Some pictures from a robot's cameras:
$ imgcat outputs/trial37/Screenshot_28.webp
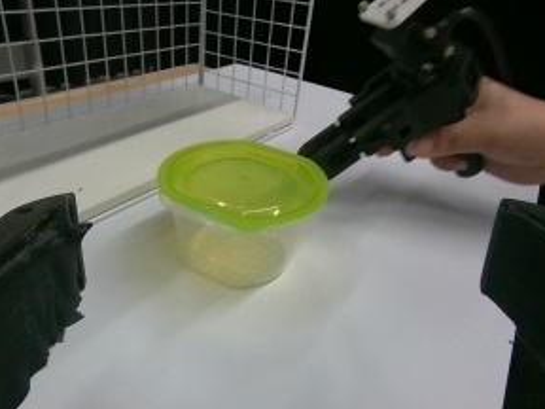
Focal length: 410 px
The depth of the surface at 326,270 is 11.4 in.
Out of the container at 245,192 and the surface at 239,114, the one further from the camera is the surface at 239,114.
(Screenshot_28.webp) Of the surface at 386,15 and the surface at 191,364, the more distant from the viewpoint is the surface at 386,15.
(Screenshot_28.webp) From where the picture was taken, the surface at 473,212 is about 15.2 in away.
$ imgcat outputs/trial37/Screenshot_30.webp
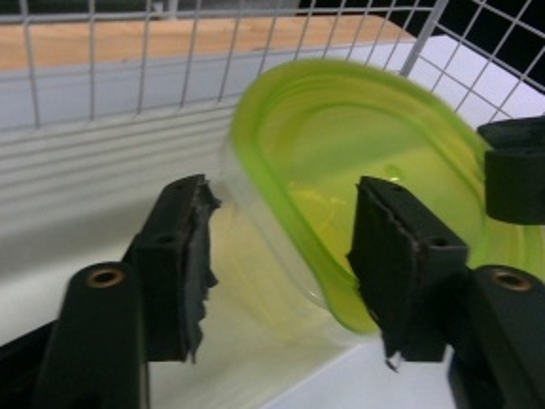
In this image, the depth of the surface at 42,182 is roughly 6.7 in.
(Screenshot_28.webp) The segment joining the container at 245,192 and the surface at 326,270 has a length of 3.1 in.
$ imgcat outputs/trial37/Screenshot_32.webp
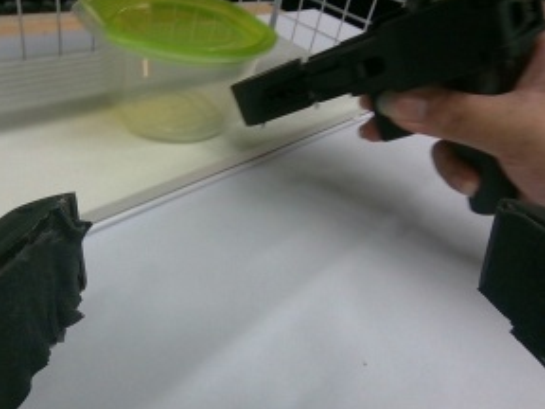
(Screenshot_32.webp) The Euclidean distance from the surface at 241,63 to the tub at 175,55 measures 1.5 in.
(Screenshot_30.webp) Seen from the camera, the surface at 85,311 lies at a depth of 2.4 in.
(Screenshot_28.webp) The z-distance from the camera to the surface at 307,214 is 9.0 in.
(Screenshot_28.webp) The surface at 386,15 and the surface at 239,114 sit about 9.2 in from each other.
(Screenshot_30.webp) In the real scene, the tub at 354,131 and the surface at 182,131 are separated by 3.8 in, point to point.
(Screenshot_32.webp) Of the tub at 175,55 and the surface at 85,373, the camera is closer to the surface at 85,373.
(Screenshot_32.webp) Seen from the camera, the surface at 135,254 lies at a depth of 7.5 in.
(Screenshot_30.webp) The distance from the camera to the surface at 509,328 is 2.3 in.
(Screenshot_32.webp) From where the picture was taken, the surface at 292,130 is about 11.5 in away.
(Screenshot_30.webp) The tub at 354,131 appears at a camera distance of 6.7 in.
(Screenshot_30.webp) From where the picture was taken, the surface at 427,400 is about 6.7 in away.
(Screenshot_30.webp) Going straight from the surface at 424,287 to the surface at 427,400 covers 4.8 in.
